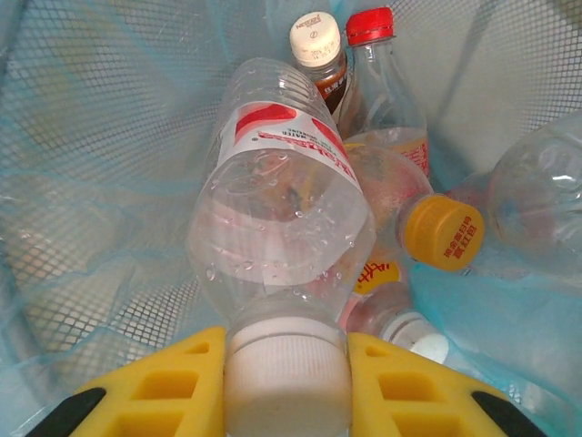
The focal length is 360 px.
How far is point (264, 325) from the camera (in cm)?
8.5
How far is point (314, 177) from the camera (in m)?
0.116
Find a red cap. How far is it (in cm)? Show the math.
Position in the image: (373, 25)
Edges: (346, 31), (392, 20)
Apparent size = sqrt((392 - 346)**2 + (31 - 20)**2) = 47 px
Real size ~ 2.8 cm
Distance from the camera = focal length * real size / apparent size = 360 * 2.8 / 47 = 21.4 cm
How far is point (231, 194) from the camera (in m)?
0.111
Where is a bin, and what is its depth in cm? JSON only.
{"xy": [112, 84], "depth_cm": 16.5}
